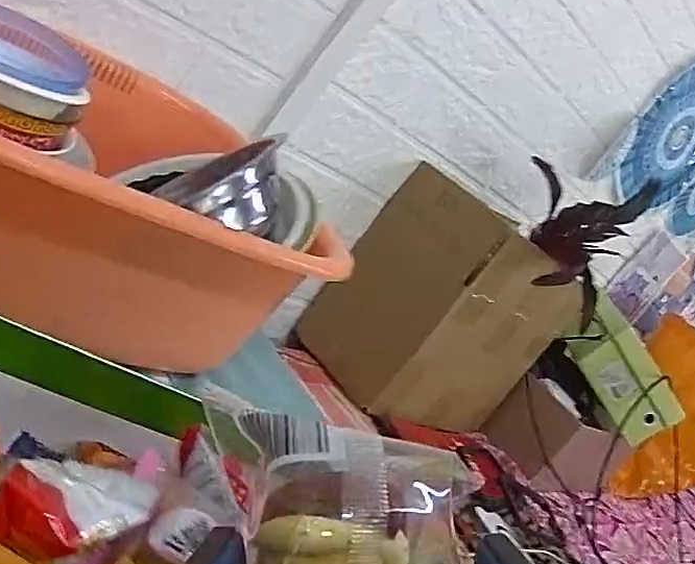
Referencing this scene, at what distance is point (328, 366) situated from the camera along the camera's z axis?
83.2 centimetres

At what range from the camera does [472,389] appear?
2.896ft

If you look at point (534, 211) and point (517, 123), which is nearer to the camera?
point (517, 123)

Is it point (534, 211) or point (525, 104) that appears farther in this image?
point (534, 211)

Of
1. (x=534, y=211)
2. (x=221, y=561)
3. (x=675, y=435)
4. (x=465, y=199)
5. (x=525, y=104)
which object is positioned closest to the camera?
(x=221, y=561)

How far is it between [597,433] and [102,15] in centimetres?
74.4

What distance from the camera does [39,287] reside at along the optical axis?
13.47 inches

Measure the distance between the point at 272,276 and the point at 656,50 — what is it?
0.739 meters

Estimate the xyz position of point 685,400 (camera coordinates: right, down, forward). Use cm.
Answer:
(55.4, 18.6, 118.3)

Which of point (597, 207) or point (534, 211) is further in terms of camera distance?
point (534, 211)

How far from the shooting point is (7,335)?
270 millimetres

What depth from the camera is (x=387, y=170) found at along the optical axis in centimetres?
80.4

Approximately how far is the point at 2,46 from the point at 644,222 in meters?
1.074

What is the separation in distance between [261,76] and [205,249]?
317mm

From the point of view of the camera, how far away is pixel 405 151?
2.623 ft

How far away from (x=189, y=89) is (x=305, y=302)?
317mm

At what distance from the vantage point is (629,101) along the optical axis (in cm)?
96.7

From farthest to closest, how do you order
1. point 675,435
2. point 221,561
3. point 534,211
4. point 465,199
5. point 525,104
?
point 675,435 > point 534,211 > point 525,104 > point 465,199 > point 221,561

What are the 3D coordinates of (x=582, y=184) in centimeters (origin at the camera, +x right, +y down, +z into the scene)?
(31.9, -13.8, 102.4)

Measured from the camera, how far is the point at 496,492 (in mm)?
836

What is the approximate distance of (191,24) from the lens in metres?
0.574

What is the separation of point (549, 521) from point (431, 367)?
0.251 metres

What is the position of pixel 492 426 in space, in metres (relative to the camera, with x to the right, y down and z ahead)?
(0.181, 0.180, 0.951)
